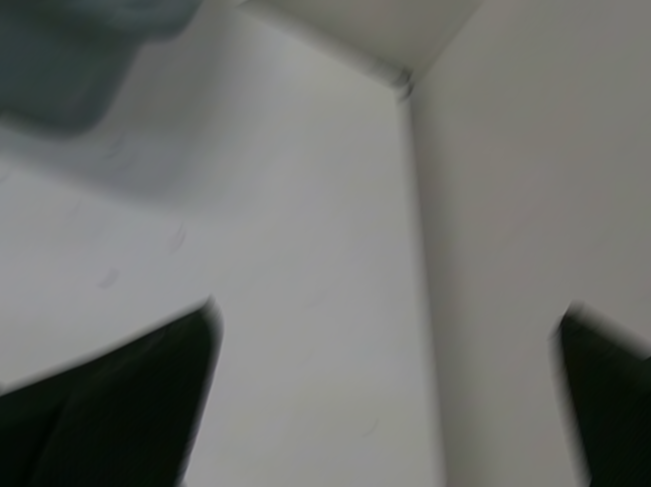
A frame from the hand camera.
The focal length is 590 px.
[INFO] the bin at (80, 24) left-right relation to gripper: Left
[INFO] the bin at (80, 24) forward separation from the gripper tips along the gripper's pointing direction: 24 cm
